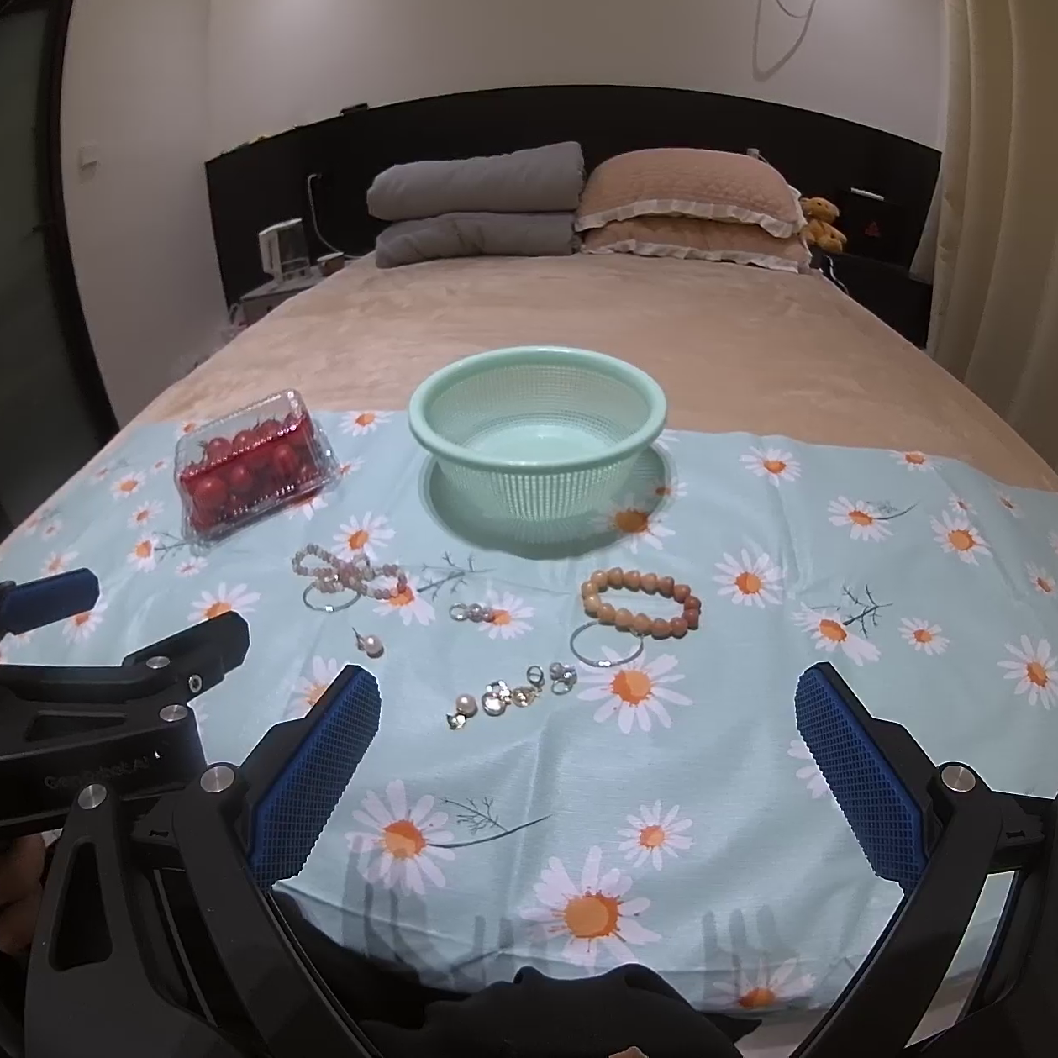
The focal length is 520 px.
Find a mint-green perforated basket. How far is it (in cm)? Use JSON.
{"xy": [538, 434], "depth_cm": 50.6}
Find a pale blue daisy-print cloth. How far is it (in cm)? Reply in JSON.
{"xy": [655, 817], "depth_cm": 23.2}
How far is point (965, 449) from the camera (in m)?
0.53
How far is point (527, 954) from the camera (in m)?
0.18
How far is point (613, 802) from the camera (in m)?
0.24
